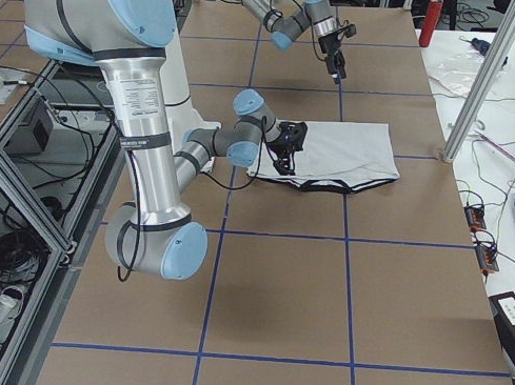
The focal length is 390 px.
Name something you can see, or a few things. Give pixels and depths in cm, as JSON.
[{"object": "red cylinder bottle", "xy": [432, 15], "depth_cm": 199.0}, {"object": "aluminium frame rack", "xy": [24, 204], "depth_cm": 179.5}, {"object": "clear plastic sheet", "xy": [458, 68], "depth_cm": 197.2}]
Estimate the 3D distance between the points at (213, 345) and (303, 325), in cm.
25.0
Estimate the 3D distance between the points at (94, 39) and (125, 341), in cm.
73.6
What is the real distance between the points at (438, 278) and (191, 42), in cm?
162.2
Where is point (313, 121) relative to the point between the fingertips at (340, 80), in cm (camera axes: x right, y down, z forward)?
-9.7, 13.2, 7.6
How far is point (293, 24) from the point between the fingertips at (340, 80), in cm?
26.6
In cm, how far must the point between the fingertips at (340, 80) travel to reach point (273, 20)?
33.6
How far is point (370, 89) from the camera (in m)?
1.712
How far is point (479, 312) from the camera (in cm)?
109.2
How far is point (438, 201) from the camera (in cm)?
133.6
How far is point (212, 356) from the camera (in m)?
1.022
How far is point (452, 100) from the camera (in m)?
1.838
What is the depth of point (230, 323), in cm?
107.1
